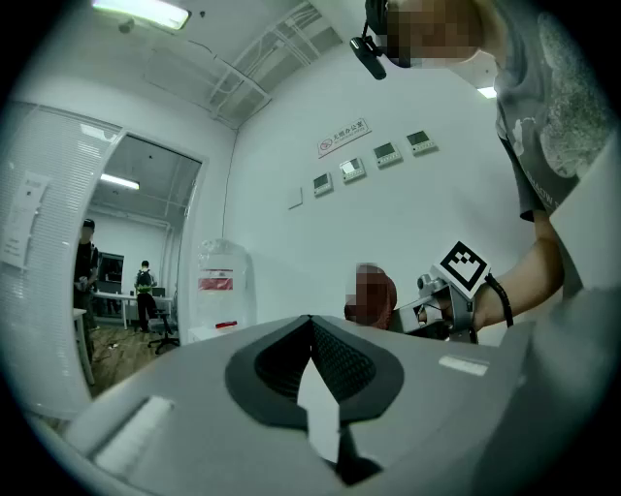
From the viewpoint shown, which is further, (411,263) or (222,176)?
(222,176)

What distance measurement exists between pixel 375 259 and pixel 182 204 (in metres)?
1.624

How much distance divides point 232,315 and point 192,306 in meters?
0.625

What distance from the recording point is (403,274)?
37.2cm

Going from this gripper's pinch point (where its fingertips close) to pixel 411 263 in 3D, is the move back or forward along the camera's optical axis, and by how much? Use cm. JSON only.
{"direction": "forward", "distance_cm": 25.3}

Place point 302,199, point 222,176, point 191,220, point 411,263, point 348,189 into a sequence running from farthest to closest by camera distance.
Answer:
1. point 222,176
2. point 191,220
3. point 302,199
4. point 348,189
5. point 411,263

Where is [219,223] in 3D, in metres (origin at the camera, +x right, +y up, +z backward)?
(-0.798, 0.203, -1.160)

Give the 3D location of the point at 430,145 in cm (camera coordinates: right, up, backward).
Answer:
(40.2, 33.9, -35.1)

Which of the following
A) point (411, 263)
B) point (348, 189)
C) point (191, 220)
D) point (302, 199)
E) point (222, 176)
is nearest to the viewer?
point (411, 263)

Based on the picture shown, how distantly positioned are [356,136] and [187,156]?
1.591 meters

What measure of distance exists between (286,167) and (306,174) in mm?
183

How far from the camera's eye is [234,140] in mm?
1504

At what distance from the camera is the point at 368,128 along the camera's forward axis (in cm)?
49.4

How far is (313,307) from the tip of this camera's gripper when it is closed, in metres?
0.451

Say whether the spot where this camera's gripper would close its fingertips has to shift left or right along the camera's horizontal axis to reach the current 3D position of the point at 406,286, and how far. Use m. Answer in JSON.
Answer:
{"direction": "right", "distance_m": 0.260}

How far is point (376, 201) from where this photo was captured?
447 mm

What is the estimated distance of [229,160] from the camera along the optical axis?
1.396 m

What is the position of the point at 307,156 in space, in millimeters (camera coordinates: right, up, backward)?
(-18, 456, -672)

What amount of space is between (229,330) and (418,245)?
2.690 ft

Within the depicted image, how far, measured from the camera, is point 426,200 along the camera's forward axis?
0.358m

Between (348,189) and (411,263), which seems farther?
(348,189)

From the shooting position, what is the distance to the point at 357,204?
485mm

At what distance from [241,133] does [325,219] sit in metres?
1.835

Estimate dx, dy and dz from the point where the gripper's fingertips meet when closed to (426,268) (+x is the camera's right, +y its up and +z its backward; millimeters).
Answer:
(309, -9, -228)

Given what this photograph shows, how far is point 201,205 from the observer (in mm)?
1119

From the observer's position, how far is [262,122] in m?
1.141

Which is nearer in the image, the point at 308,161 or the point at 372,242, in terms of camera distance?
the point at 372,242
